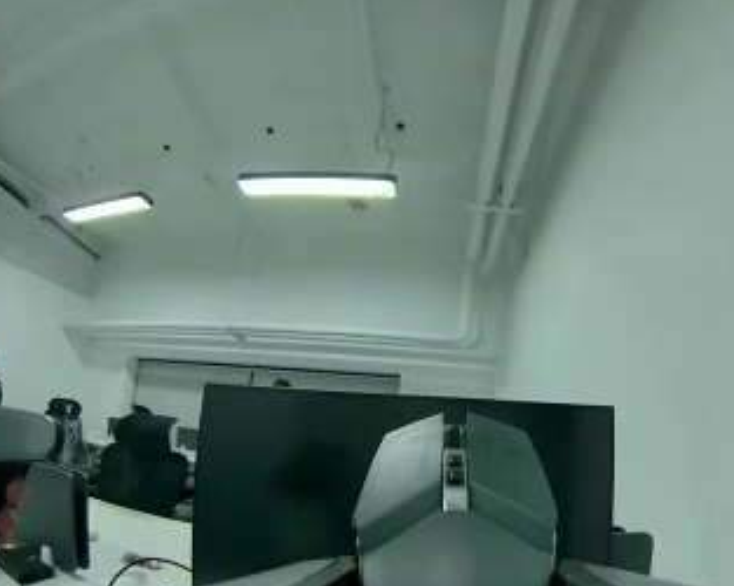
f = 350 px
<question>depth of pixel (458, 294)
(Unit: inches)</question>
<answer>The depth is 139.9 in.</answer>
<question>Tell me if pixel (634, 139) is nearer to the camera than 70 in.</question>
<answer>Yes.</answer>
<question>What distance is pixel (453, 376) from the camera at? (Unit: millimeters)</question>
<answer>It's about 3525 mm away.</answer>
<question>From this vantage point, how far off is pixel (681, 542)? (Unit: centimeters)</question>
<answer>Maybe 49.4 cm.</answer>
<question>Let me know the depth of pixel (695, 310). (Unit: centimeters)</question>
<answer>Estimated at 67.1 cm.</answer>
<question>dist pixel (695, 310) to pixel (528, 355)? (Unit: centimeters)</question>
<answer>That's roughly 183.0 cm.</answer>
